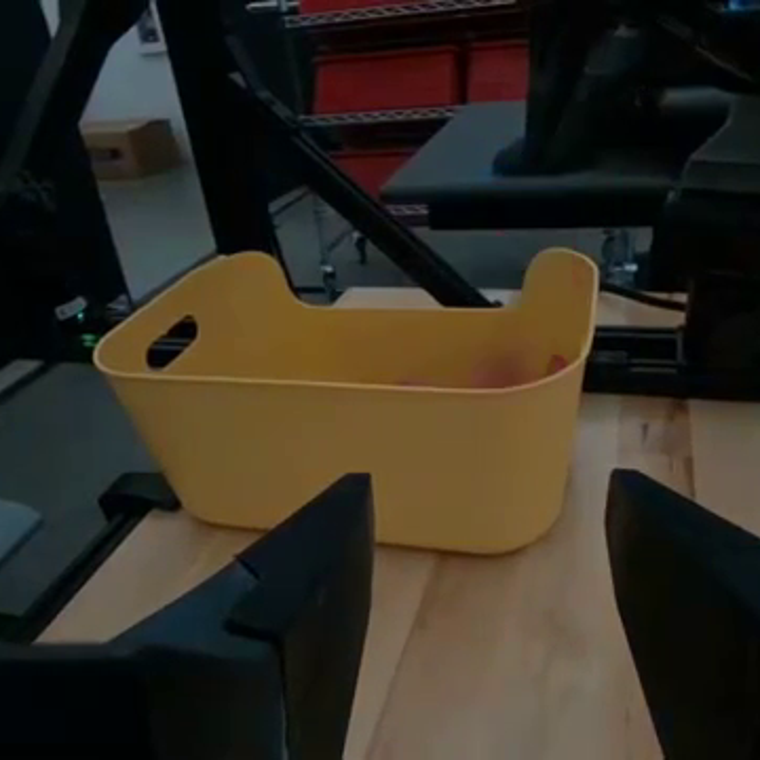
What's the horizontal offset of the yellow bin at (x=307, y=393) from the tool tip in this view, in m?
0.060 metres left.
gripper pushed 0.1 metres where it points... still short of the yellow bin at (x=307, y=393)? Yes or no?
Yes.
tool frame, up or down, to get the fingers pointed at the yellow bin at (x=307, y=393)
Down.
